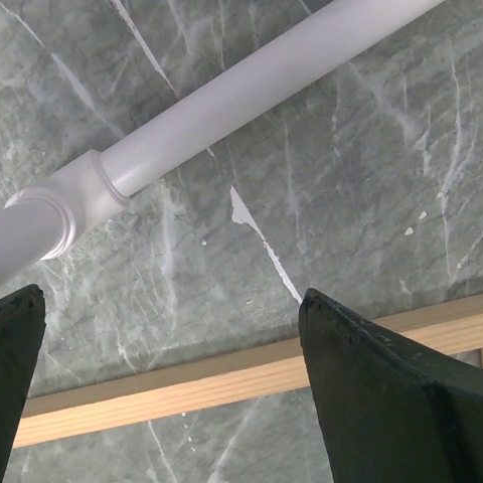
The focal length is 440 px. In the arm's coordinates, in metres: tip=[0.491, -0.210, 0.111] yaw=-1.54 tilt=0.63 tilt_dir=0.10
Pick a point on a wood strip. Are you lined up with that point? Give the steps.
Wood strip: at (461, 326)
Going straight down, the gripper lands at: (188, 233)
Gap right in the picture ≈ 0.145 m
Gap up in the picture ≈ -0.042 m
Picture right, in the arm's axes = (cos(yaw), sin(yaw)) = (cos(-1.54), sin(-1.54)) = (0.031, -1.000)
Picture up, in the arm's axes = (-sin(yaw), cos(yaw)) = (1.000, 0.031)
Move = gap right × picture right + gap up × picture up = 0.145 × (0.031, -1.000) + (-0.042) × (1.000, 0.031) = (-0.038, -0.146) m
Target = tip + move = (0.491, -0.210) + (-0.038, -0.146) = (0.453, -0.356) m
Distance to move = √((-0.038)² + (-0.146)²) = 0.151 m
Lined up (within 0.02 m)? 0.151 ≥ 0.02, so no
